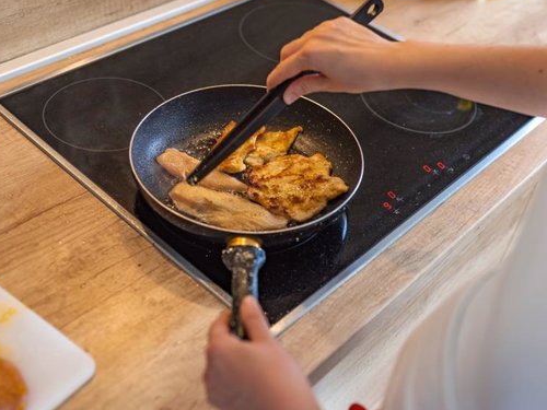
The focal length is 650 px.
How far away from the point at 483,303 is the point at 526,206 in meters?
0.67

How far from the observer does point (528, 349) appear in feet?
1.50

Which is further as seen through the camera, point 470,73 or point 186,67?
point 186,67

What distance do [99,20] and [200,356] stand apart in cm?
67

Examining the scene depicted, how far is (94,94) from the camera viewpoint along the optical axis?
1023mm

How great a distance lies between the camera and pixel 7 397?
0.63 m

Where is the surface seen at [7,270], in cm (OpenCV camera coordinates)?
(-30, 7, 75)

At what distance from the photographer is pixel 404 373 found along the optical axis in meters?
0.56

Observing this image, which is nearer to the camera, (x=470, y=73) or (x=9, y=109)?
(x=470, y=73)

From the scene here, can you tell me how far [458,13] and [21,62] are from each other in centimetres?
85

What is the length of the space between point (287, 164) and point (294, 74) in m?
0.14

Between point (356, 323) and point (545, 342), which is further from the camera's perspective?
point (356, 323)

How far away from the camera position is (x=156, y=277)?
30.3 inches

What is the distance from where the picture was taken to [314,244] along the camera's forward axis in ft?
2.72

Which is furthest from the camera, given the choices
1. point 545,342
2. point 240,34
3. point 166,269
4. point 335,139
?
point 240,34

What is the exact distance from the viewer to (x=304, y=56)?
796 millimetres

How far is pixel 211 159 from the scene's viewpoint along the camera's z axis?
0.85m

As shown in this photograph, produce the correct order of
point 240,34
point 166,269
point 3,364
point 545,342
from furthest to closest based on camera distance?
point 240,34, point 166,269, point 3,364, point 545,342

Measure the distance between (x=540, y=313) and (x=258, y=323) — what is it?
0.24m

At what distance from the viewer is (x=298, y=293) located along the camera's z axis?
764 millimetres

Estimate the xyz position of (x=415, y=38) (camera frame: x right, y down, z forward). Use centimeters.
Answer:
(27, -32, 124)

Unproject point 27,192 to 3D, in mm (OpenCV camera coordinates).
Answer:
(-308, -15, 842)

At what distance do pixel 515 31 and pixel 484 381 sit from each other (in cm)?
102
